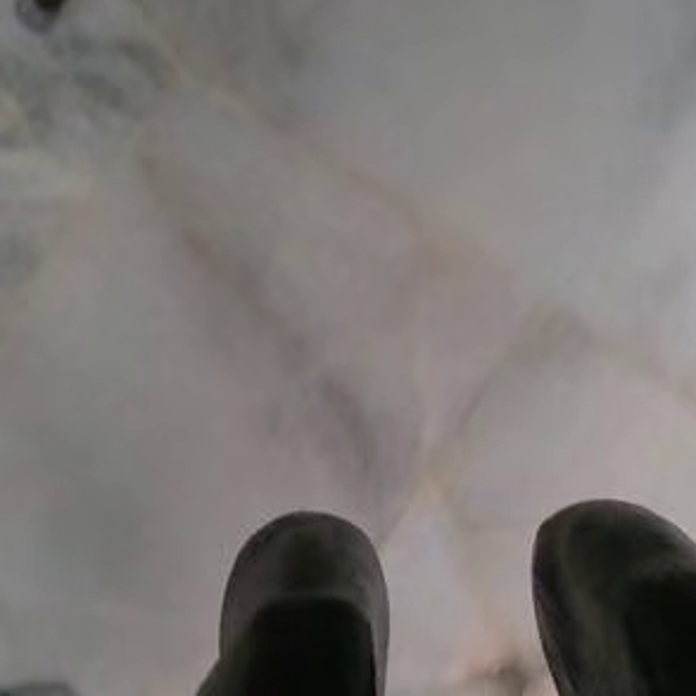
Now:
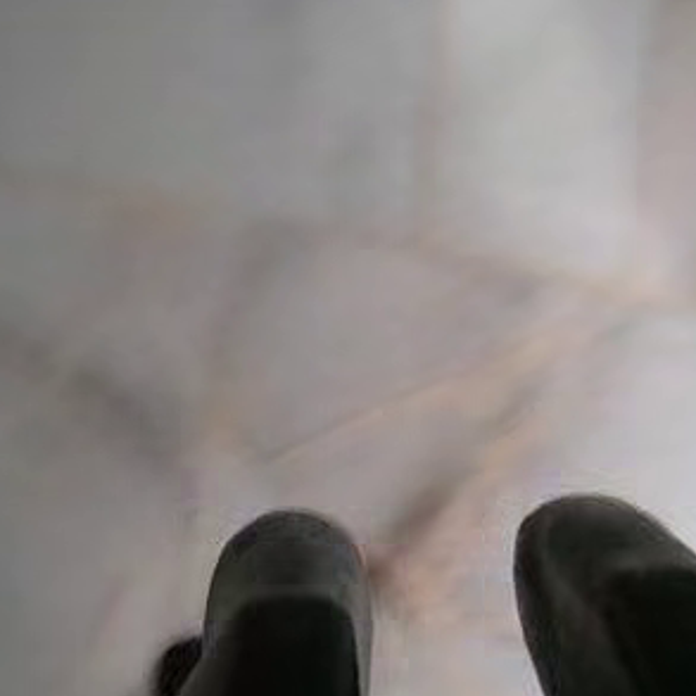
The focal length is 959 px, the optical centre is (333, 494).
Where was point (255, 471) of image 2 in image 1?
[452, 537]
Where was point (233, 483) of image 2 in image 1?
[428, 539]
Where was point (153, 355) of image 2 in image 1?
[403, 391]
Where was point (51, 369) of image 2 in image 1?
[304, 364]
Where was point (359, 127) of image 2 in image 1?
[683, 261]
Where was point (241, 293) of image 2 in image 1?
[508, 369]
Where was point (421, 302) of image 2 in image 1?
[672, 448]
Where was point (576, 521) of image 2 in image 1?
on the gripper
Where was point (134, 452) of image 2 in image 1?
[349, 472]
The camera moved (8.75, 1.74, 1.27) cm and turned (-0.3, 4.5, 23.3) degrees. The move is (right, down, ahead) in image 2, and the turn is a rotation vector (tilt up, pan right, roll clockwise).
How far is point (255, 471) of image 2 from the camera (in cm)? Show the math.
In image 1: (452, 537)
Lens distortion: small
Corrected for the turn = (452, 537) rotated by (0.3, -4.5, -23.3) degrees = (384, 497)
Shift in x = 384 - 255 = 129 px
Pixels from centre = 384 - 333 = 51 px
Depth = (focal length * move right - pixels from centre * move ahead) / shift = (959 * 8.75 - 51 * 1.27) / 129 = (8391.25 - 64.77) / 129 = 8326.48 / 129 = 64.5 cm
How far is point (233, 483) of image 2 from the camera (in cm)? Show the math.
In image 1: (428, 539)
Lens distortion: small
Corrected for the turn = (428, 539) rotated by (0.3, -4.5, -23.3) degrees = (363, 508)
Shift in x = 363 - 233 = 130 px
Pixels from centre = 363 - 333 = 30 px
Depth = (focal length * move right - pixels from centre * move ahead) / shift = (959 * 8.75 - 30 * 1.27) / 130 = (8391.25 - 38.1) / 130 = 8353.15 / 130 = 64.3 cm
